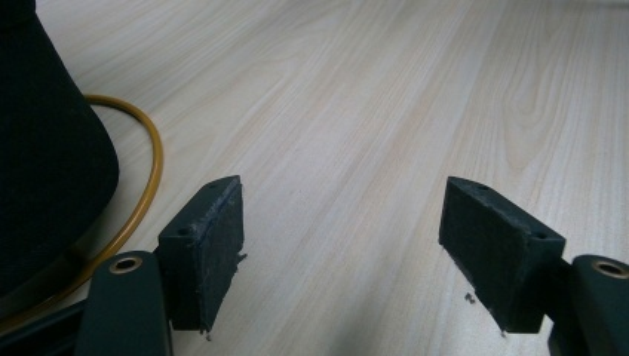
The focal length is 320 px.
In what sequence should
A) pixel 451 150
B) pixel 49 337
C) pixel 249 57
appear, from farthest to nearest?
pixel 249 57, pixel 451 150, pixel 49 337

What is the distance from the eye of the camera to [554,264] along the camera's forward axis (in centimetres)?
6.8

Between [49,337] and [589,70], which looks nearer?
[49,337]

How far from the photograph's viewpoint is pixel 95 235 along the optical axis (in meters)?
0.161

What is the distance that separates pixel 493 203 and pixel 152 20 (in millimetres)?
324

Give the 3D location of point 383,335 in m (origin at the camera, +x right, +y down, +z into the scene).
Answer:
(0.028, 0.064, 0.130)

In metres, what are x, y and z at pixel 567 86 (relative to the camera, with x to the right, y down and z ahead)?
(0.174, -0.063, 0.219)

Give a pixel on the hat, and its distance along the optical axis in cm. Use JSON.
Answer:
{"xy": [45, 156], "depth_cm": 11.7}

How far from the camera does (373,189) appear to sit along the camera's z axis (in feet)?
0.569

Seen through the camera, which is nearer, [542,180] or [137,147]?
[542,180]

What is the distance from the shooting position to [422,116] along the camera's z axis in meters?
0.206

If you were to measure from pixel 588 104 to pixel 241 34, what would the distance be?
259 millimetres

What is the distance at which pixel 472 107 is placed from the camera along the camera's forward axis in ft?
0.688

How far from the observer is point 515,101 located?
21.2cm

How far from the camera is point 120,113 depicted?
215 mm

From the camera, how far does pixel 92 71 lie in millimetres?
247

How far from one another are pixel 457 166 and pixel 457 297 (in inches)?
2.93

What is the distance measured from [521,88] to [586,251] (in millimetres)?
121
